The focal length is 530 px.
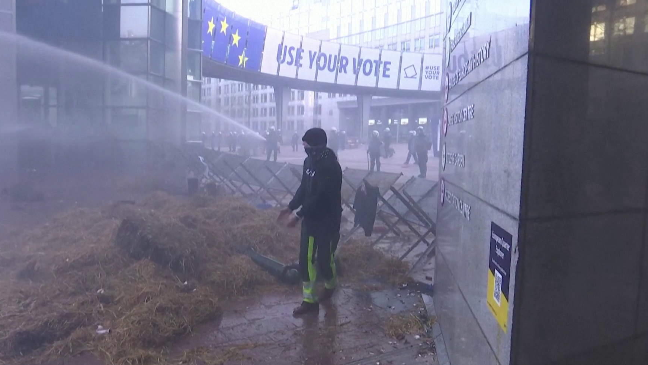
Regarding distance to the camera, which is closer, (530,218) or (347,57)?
(530,218)

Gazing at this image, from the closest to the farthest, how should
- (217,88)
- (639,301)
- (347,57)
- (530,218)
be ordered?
1. (530,218)
2. (639,301)
3. (347,57)
4. (217,88)

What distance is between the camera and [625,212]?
2.55 m

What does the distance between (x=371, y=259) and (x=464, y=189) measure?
159 inches

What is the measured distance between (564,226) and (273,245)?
5861 mm

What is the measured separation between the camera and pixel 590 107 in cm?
236

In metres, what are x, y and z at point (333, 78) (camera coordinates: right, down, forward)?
(0.63, -6.93, 35.01)

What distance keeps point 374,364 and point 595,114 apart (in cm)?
267

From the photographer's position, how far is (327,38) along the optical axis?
42774 millimetres

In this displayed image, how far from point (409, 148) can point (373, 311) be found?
16160mm

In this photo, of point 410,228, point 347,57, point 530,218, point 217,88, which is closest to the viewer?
point 530,218

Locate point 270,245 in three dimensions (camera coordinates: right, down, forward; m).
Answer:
(-0.79, 0.93, 7.82)

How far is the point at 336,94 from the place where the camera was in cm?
5039

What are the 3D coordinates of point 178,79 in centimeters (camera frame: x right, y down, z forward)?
(-522, -367, 1885)

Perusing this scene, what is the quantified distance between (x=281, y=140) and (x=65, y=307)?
977 inches

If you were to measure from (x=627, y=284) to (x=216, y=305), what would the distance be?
3.84 m

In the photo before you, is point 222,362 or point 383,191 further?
point 383,191

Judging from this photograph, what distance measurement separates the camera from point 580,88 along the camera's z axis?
7.60 ft

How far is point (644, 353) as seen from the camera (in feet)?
9.30

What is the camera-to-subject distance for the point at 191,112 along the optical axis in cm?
2005

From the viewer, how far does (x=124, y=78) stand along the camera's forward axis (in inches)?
679

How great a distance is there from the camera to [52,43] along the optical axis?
57.8 feet
